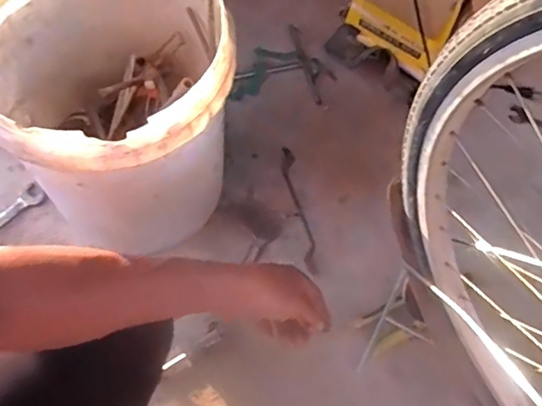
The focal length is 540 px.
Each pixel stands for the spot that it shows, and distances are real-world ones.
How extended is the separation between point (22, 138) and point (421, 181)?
1.280ft

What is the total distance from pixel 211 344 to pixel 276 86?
1.613 feet

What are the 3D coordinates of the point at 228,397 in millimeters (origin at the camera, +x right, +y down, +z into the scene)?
(-61, 278, 766)

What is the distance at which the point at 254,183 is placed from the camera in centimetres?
90.0

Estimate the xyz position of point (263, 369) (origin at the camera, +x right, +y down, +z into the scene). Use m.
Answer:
(-0.011, 0.242, 0.779)

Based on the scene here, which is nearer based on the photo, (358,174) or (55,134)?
(55,134)

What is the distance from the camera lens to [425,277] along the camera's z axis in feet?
1.872

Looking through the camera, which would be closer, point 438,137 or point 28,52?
point 438,137

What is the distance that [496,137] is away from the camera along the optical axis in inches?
35.36

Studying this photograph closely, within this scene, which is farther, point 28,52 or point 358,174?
point 358,174

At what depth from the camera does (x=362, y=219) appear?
857 mm

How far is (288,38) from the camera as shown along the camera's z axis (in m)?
1.085

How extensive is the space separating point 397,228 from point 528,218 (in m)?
0.472

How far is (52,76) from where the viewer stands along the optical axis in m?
0.769

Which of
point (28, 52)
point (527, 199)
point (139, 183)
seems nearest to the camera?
point (139, 183)

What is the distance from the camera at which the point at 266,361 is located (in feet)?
2.569

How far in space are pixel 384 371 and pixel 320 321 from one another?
22.4 cm

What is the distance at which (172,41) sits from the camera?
0.764 meters

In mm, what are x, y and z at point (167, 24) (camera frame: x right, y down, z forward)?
(-144, -248, 743)

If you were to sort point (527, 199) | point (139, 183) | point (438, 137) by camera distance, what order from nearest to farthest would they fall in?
1. point (438, 137)
2. point (139, 183)
3. point (527, 199)

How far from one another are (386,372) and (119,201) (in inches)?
17.29

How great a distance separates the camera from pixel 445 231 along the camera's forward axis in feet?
1.772

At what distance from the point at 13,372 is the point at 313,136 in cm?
62.7
